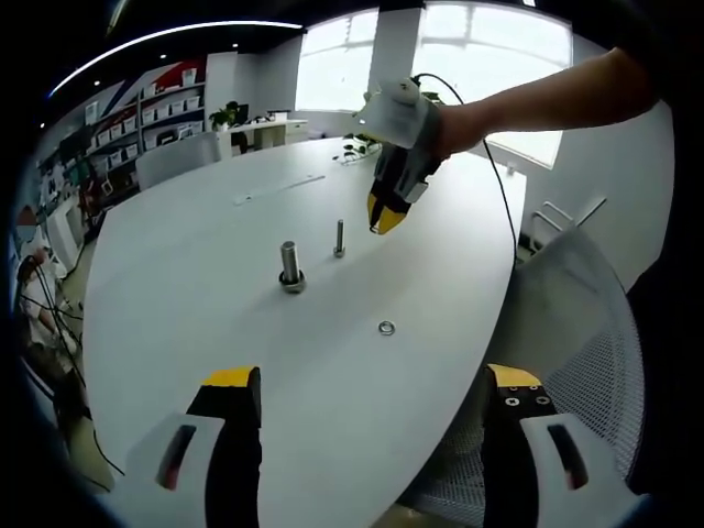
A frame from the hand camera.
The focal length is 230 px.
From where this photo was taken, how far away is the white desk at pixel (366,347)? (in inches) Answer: I'd say 9.5 inches.
